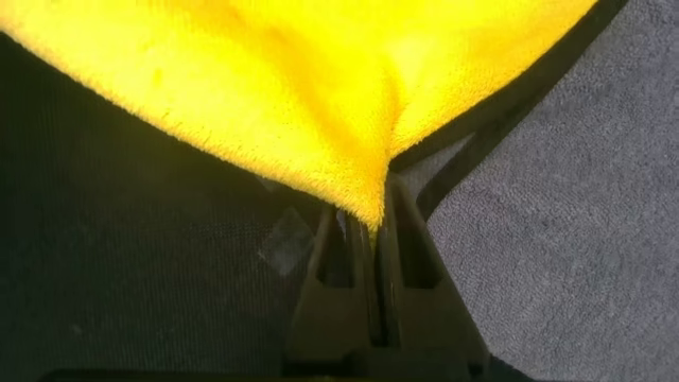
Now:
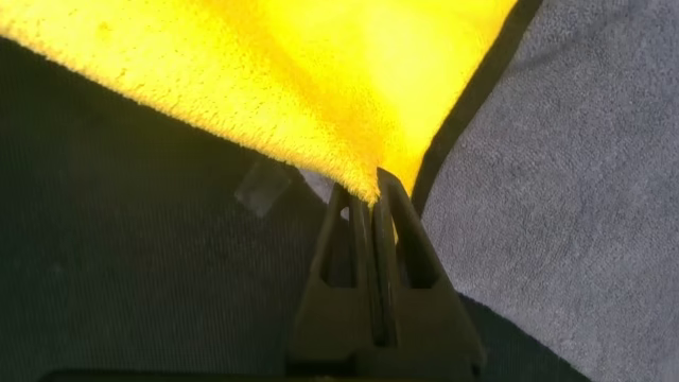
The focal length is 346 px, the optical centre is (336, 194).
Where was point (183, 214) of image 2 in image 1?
[204, 273]
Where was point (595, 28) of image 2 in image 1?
[628, 83]
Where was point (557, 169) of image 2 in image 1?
[593, 225]
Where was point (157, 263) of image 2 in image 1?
[175, 325]
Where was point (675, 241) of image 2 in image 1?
out of view
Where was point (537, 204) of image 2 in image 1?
[573, 262]
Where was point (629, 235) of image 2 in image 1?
[673, 294]
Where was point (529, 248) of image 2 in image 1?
[567, 309]
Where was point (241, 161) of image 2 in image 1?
[266, 218]
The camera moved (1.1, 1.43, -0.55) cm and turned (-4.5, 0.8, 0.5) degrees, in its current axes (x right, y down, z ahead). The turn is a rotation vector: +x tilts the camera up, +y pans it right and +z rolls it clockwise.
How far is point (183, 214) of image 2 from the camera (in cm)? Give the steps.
In image 1: (204, 273)
Lens distortion: small
Without the rotation = (204, 273) rotated by (4.5, -0.8, -0.5) degrees = (201, 246)
Disparity in y = 246 − 214 = 32 px
Pixels from centre = 246 − 194 = 52 px
Depth = (focal length × move down − pixels from centre × move ahead) / disparity = (346 × 1.43 − 52 × (-0.55)) / 32 = (494.78 − (-28.6)) / 32 = 523.38 / 32 = 16.4 cm
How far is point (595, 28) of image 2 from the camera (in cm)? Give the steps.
In image 1: (628, 83)
Lens distortion: small
Without the rotation = (628, 83) rotated by (4.5, -0.8, -0.5) degrees = (627, 51)
Disparity in x = 627 − 595 = 32 px
Pixels from centre = 627 − 336 = 291 px
Depth = (focal length × move right − pixels from centre × move ahead) / disparity = (346 × 1.1 − 291 × (-0.55)) / 32 = (380.6 − (-160.05)) / 32 = 540.65 / 32 = 16.9 cm
